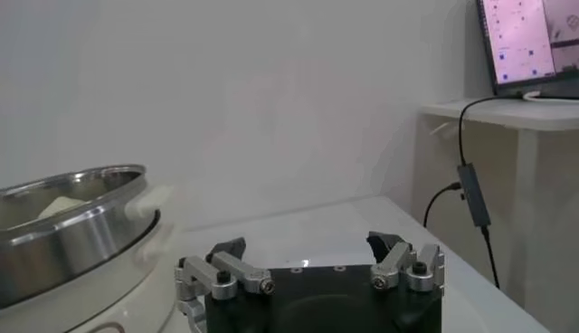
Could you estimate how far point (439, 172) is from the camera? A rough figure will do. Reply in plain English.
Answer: Measured from the camera, point (439, 172) is 31 in away.
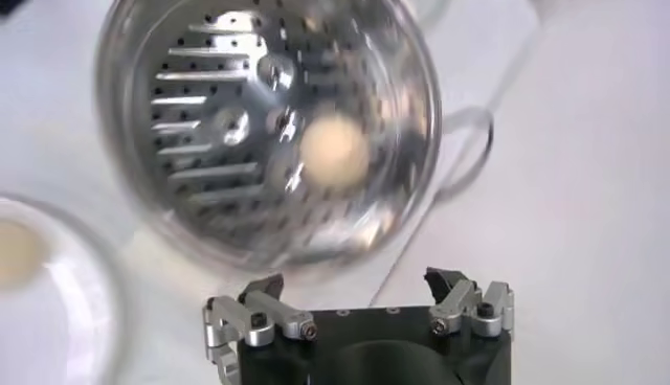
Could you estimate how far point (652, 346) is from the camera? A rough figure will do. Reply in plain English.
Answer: Measured from the camera, point (652, 346) is 30 in away.
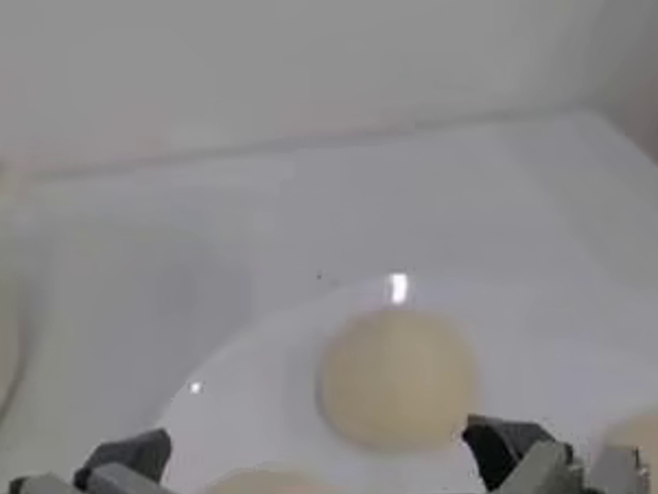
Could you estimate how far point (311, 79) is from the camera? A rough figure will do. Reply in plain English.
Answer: Measured from the camera, point (311, 79) is 25 in away.
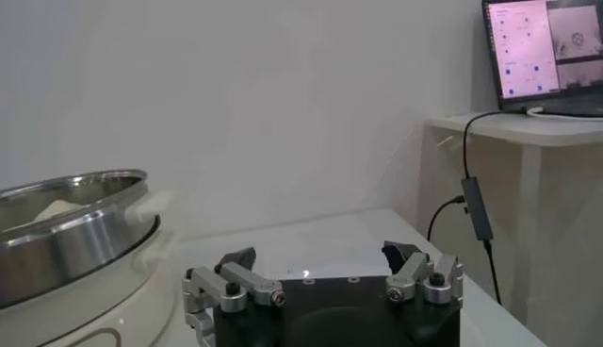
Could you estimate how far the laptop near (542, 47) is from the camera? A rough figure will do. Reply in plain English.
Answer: Measured from the camera, the laptop near (542, 47) is 27 in away.
